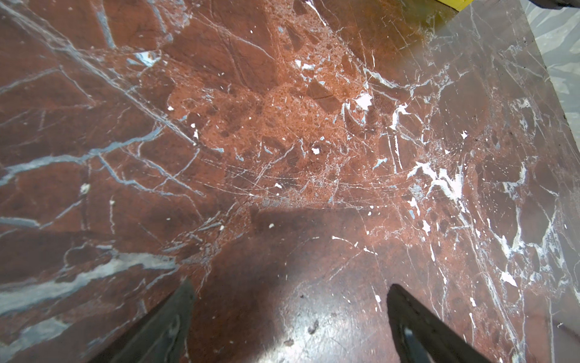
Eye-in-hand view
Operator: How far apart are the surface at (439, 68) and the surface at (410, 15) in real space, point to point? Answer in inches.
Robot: That's roughly 2.9 inches.
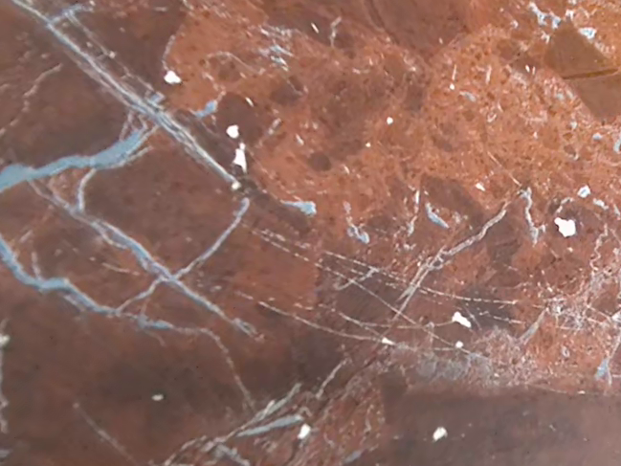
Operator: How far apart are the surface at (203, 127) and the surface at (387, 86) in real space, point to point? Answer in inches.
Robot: That's roughly 1.8 inches.
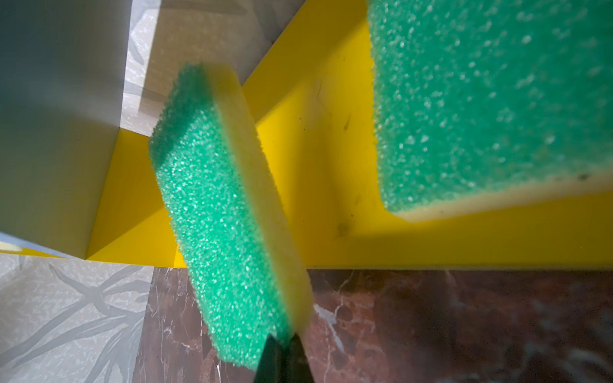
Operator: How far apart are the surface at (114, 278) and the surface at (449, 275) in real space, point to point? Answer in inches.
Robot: That's roughly 30.5 inches.
